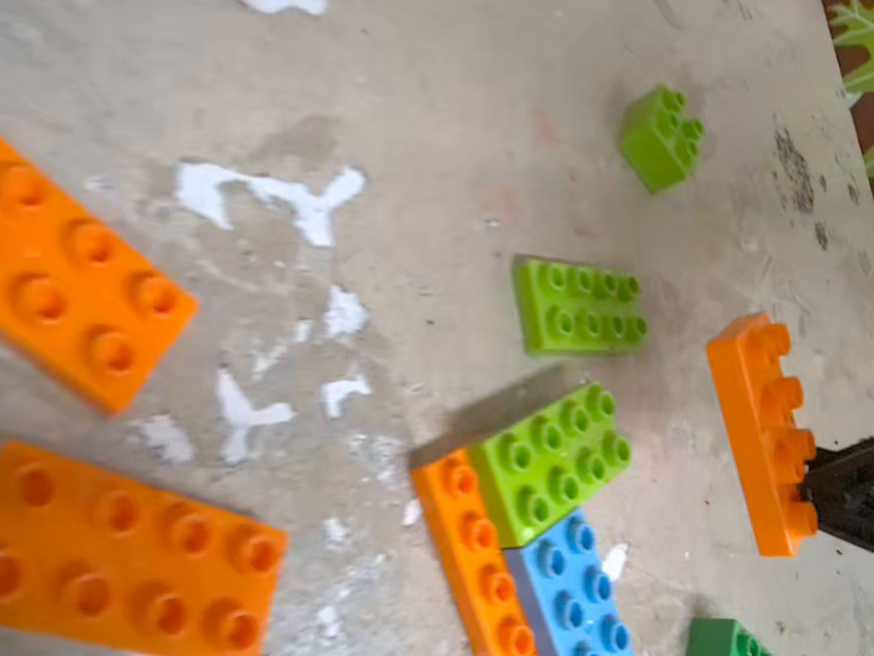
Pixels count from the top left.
How far does the held orange brick lie from the point of view of this shot?
0.197m.

